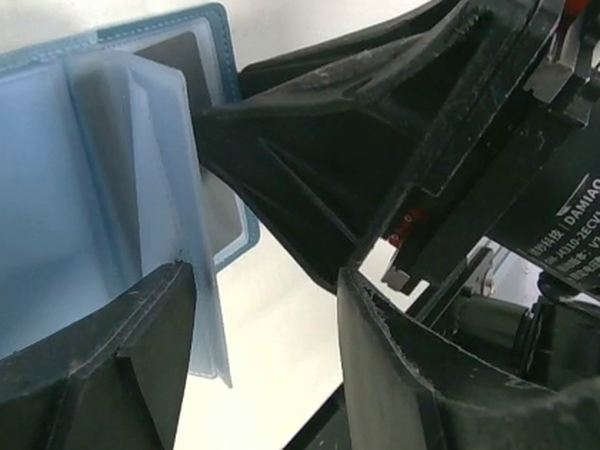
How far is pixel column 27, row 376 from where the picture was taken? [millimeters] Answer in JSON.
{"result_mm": 73}

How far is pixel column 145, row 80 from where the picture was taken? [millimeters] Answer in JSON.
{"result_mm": 146}

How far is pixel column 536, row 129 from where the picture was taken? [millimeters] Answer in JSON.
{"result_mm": 127}

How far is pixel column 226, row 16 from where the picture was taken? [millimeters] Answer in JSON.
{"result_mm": 208}

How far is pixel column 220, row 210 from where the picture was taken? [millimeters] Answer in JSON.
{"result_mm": 221}

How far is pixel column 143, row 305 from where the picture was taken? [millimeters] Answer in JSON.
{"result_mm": 108}

